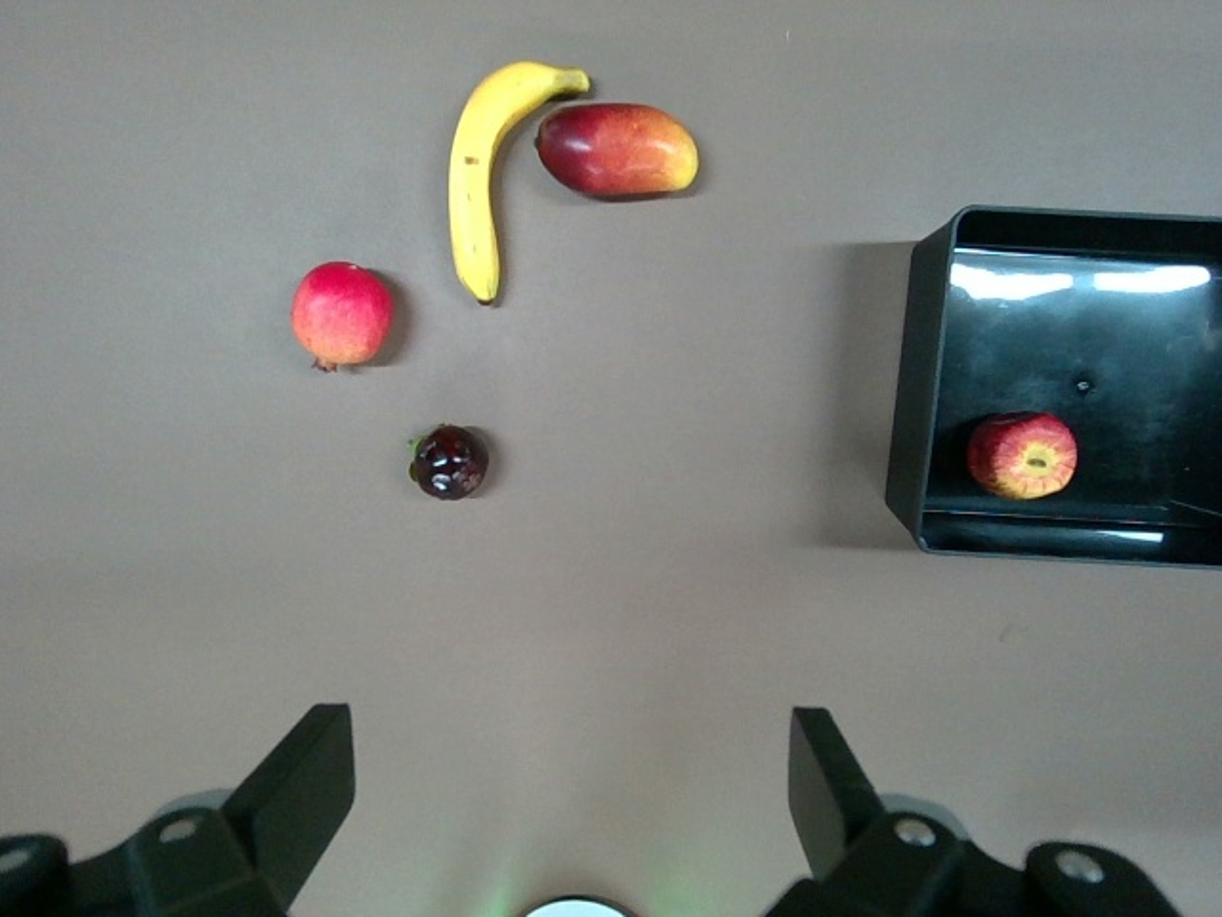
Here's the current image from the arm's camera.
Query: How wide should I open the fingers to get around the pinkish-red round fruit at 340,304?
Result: 8 cm
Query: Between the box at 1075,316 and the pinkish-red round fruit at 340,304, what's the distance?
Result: 58 cm
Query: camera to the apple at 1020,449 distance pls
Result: 55 cm
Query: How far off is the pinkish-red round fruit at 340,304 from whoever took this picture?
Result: 55 cm
